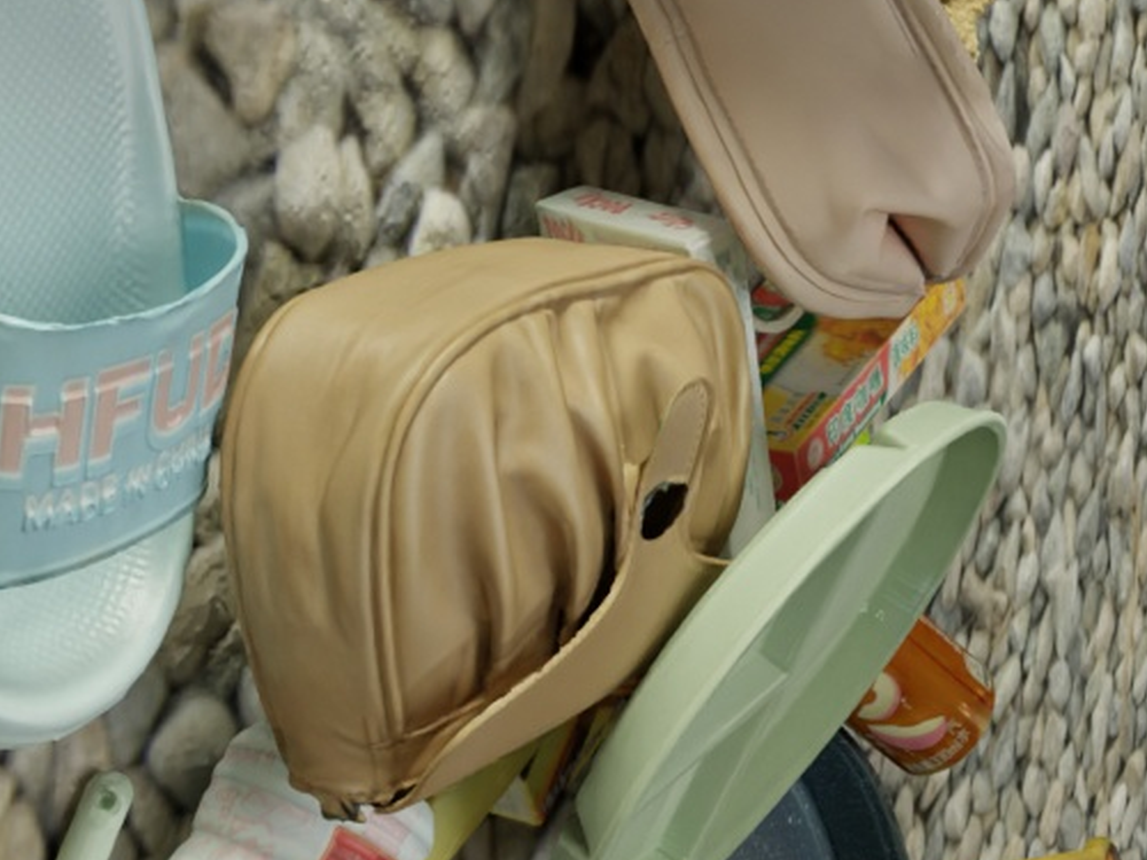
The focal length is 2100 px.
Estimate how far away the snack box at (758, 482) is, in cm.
75.1
